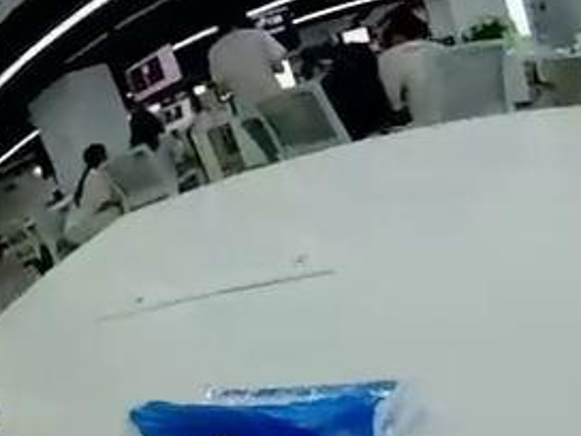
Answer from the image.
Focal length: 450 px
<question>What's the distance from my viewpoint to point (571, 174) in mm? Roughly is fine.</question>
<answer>Judging by eye, point (571, 174) is 430 mm from the camera.</answer>
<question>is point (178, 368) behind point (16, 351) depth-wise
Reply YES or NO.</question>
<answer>NO.</answer>
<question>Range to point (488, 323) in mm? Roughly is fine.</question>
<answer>Point (488, 323) has a depth from the camera of 243 mm.</answer>
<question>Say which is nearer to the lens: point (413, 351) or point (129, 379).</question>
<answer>Between point (413, 351) and point (129, 379), the one closer to the camera is point (413, 351).</answer>
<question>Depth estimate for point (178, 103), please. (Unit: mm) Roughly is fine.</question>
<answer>The camera sees point (178, 103) at a depth of 3626 mm.</answer>
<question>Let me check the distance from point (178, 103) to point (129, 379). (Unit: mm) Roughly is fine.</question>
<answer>Straight-line distance, point (178, 103) to point (129, 379): 3568 mm.</answer>
